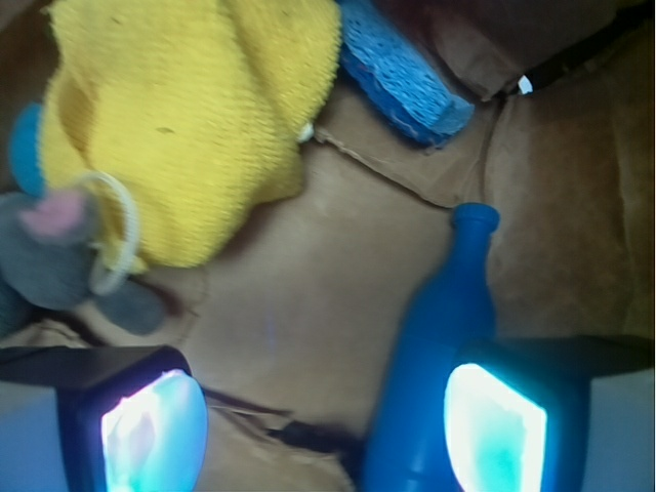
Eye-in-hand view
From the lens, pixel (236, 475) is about 12cm away.
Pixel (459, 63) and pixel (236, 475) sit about 18cm from each other.
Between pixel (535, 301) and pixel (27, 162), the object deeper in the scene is pixel (535, 301).
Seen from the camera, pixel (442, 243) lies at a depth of 14cm.
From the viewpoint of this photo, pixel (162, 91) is 8cm away.
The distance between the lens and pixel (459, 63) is 13cm.
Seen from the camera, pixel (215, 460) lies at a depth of 12cm.
